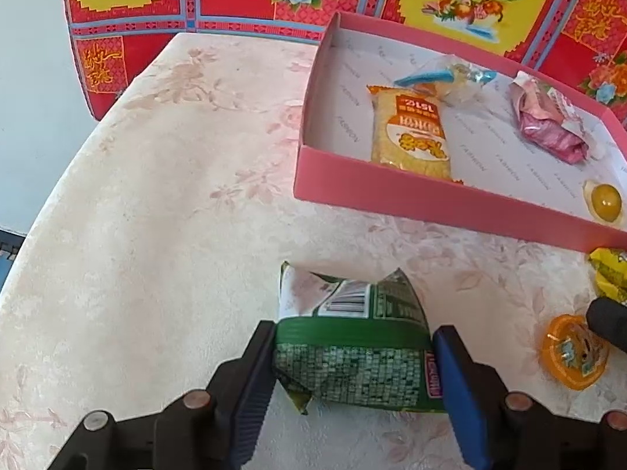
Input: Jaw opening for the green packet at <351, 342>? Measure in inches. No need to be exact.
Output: 2 in.
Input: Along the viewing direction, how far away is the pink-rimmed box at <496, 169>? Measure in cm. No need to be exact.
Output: 21 cm.
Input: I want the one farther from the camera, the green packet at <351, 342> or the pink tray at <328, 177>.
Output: The pink tray.
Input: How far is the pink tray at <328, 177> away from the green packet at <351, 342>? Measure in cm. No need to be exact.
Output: 8 cm.
